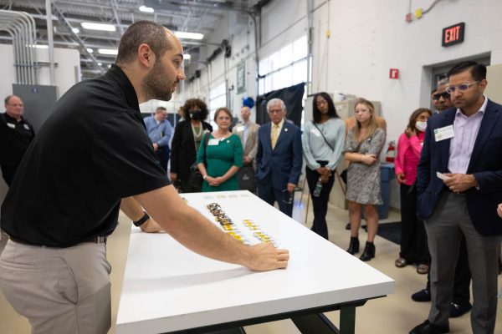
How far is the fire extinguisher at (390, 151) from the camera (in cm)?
416.4
